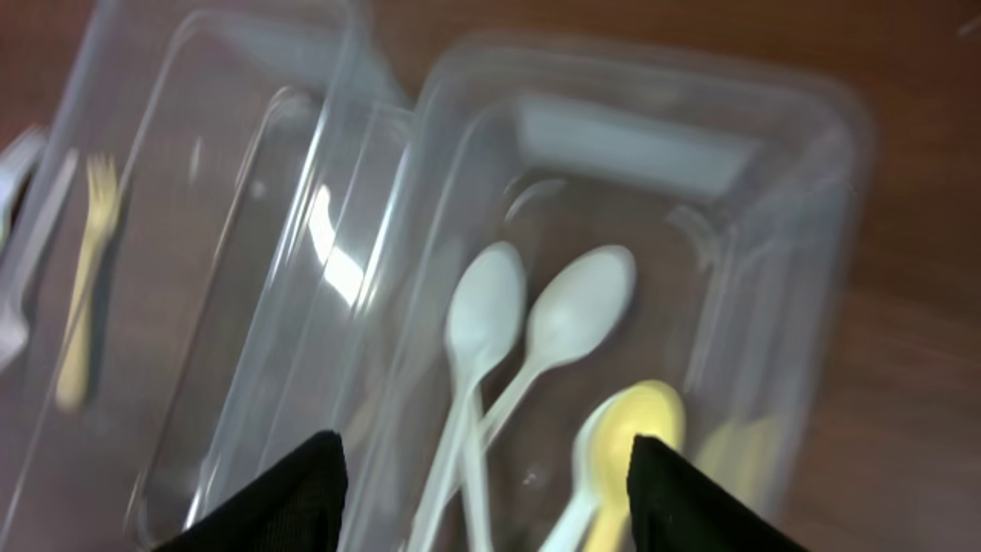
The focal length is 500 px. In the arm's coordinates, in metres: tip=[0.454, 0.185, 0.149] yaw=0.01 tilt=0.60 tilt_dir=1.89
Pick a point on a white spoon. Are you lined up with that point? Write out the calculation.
White spoon: pixel (485, 315)
Where the gripper would land if lowered vertically: (551, 387)
Offset right in the image ≈ -0.029 m
Offset up in the image ≈ 0.034 m
Image right, in the arm's axes = (cos(yaw), sin(yaw)) = (cos(0.01), sin(0.01)) = (1.000, 0.010)
Image up, in the arm's axes = (-sin(yaw), cos(yaw)) = (-0.010, 1.000)
Move = offset right * image right + offset up * image up = -0.029 * (1.000, 0.010) + 0.034 * (-0.010, 1.000) = (-0.029, 0.034) m
New position = tip + move = (0.454, 0.185) + (-0.029, 0.034) = (0.425, 0.219) m
Distance to move = sqrt((-0.029)^2 + 0.034^2) = 0.045 m
Lined up (within 0.02 m)? 0.045 >= 0.02, so no
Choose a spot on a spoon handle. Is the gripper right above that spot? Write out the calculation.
Spoon handle: pixel (506, 404)
Where the gripper would land if lowered vertically: (551, 387)
Offset right in the image ≈ -0.021 m
Offset up in the image ≈ -0.008 m
Image right, in the arm's axes = (cos(yaw), sin(yaw)) = (cos(0.01), sin(0.01)) = (1.000, 0.010)
Image up, in the arm's axes = (-sin(yaw), cos(yaw)) = (-0.010, 1.000)
Move = offset right * image right + offset up * image up = -0.021 * (1.000, 0.010) + (-0.008) * (-0.010, 1.000) = (-0.021, -0.008) m
New position = tip + move = (0.454, 0.185) + (-0.021, -0.008) = (0.433, 0.177) m
Distance to move = sqrt((-0.021)^2 + (-0.008)^2) = 0.022 m
Lined up (within 0.02 m)? 0.022 >= 0.02, so no
